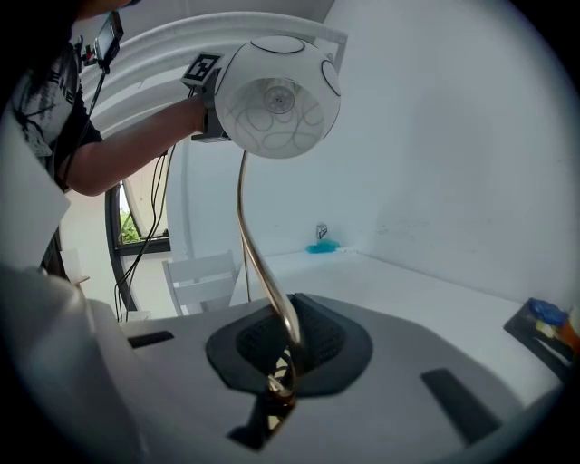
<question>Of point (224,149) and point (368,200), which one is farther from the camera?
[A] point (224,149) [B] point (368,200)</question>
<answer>A</answer>
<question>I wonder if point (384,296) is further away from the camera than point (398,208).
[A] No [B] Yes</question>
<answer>A</answer>
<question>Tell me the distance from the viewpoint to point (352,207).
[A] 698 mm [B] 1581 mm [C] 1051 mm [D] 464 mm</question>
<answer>A</answer>
